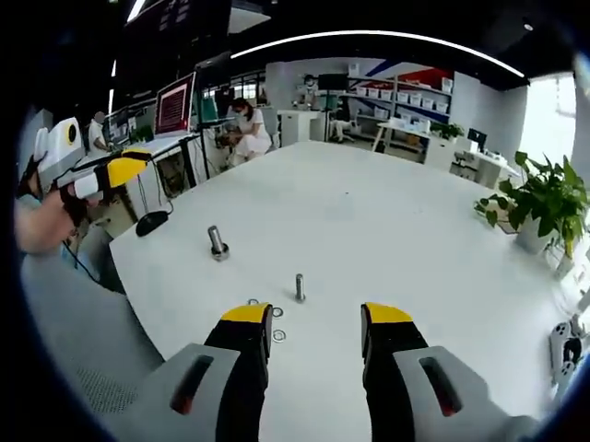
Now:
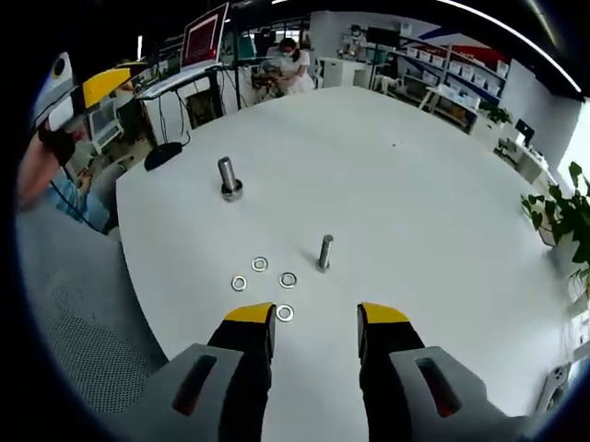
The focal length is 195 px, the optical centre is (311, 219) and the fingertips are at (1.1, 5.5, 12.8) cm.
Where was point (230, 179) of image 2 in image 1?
[219, 243]
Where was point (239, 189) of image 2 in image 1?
[226, 250]
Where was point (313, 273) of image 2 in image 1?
[295, 305]
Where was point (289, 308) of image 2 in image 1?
[281, 332]
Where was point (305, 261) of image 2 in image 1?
[286, 296]
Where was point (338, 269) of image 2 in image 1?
[313, 299]
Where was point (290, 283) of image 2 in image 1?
[279, 314]
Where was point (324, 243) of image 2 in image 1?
[298, 280]
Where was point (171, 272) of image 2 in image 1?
[179, 319]
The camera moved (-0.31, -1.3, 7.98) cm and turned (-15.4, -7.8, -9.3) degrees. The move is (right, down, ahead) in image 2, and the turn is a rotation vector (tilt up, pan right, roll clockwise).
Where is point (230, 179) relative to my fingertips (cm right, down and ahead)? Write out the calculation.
Match in image 1: (219, 243)
Lens distortion: too large to triangulate
Depth by eye ≈ 26.7 cm
Right of the camera ≈ -11.9 cm
Down from the camera ≈ -6.0 cm
From the fingertips = (right, down, depth) − fingertips = (-11.9, -6.0, 26.7) − (1.1, 5.5, 12.8) = (-13.0, -11.5, 13.9) cm
Would the fingertips close on that exact spot? no
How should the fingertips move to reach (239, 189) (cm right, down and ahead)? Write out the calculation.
Match in image 1: (226, 250)
Lens distortion: too large to triangulate
Depth by eye ≈ 28.3 cm
Right of the camera ≈ -11.1 cm
Down from the camera ≈ -4.6 cm
From the fingertips = (right, down, depth) − fingertips = (-11.1, -4.6, 28.3) − (1.1, 5.5, 12.8) = (-12.2, -10.1, 15.5) cm
Would the fingertips close on that exact spot? no
